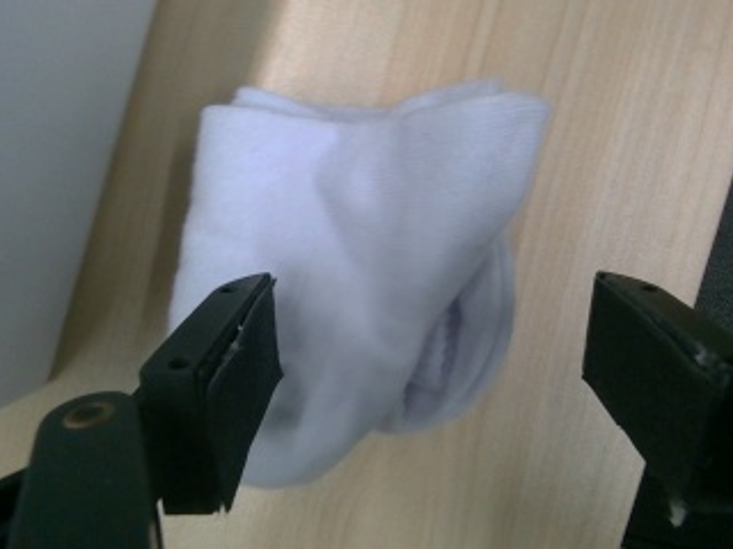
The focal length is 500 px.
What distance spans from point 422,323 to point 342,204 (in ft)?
0.11

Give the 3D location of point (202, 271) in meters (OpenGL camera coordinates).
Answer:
(-0.041, 0.001, -0.127)

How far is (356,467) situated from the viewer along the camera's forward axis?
0.15 meters

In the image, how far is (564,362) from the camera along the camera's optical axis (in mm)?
150

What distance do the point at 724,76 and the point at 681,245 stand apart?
5.3cm

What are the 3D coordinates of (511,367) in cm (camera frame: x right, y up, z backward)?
(4.5, -2.8, -15.0)

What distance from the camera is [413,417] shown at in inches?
5.82

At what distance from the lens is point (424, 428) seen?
0.494 ft

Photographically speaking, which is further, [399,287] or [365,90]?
[365,90]

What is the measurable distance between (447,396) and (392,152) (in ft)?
0.25

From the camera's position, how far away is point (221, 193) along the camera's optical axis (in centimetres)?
12.4

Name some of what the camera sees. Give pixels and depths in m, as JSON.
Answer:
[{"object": "sock", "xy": [356, 261], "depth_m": 0.119}]

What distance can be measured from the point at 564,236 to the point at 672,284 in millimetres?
37

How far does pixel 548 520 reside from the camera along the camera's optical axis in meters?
0.15

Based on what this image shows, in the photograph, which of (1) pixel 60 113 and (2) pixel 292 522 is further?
(2) pixel 292 522

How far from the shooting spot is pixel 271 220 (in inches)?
4.90

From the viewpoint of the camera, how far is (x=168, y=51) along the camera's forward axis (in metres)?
0.15
